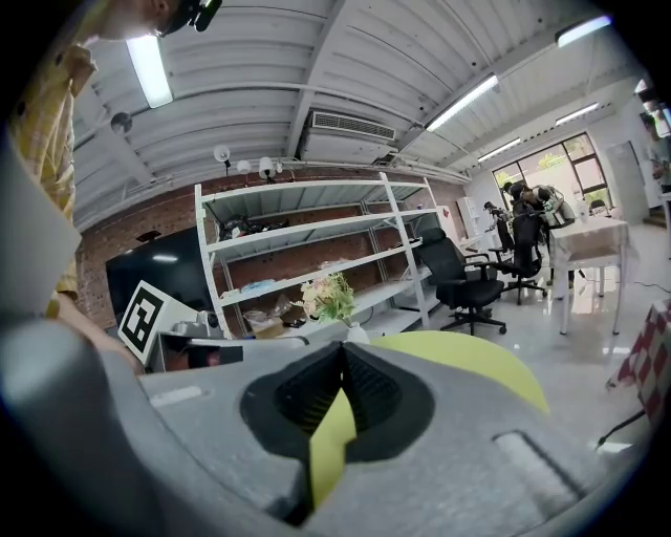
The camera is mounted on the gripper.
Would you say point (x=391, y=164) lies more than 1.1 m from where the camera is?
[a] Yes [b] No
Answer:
a
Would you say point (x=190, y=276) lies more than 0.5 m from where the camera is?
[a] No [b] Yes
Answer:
b
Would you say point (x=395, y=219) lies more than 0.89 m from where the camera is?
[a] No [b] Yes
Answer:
b
